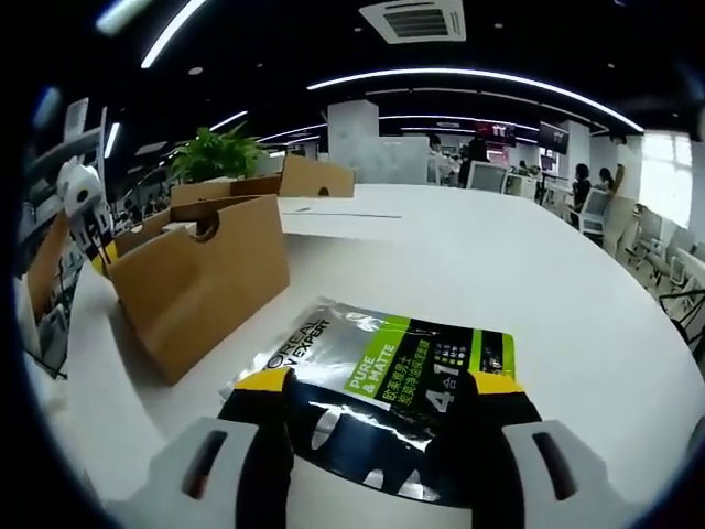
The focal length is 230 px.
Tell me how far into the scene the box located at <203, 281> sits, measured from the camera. 127 millimetres
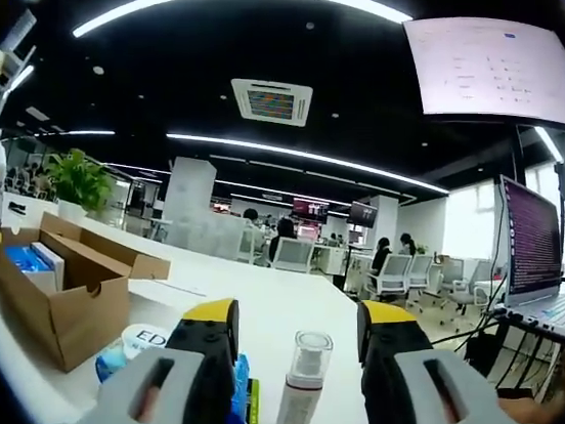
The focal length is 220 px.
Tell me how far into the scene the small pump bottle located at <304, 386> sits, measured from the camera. 117 millimetres
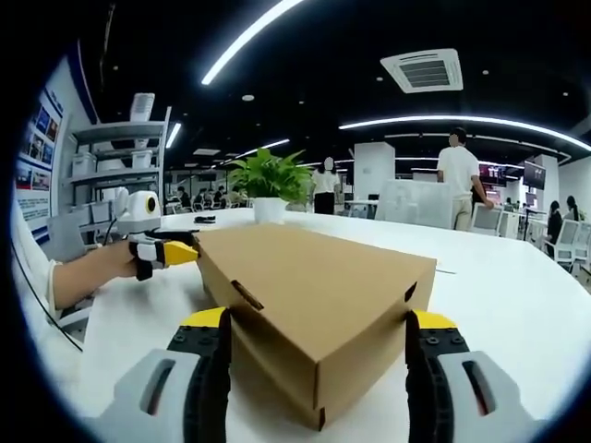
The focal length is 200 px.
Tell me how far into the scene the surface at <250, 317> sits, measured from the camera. 94 millimetres
